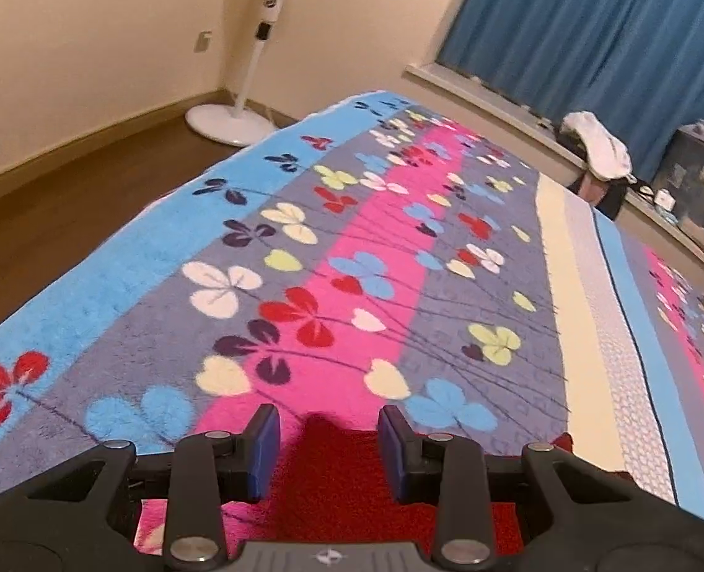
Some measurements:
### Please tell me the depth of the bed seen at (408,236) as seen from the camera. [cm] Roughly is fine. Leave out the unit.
61

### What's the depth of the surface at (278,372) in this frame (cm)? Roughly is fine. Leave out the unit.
34

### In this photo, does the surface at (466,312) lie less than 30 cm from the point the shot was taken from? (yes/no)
no

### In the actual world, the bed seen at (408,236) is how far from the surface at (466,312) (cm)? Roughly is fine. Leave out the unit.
14

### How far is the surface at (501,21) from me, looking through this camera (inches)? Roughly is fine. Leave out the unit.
81

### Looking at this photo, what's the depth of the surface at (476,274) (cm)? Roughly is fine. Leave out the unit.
61

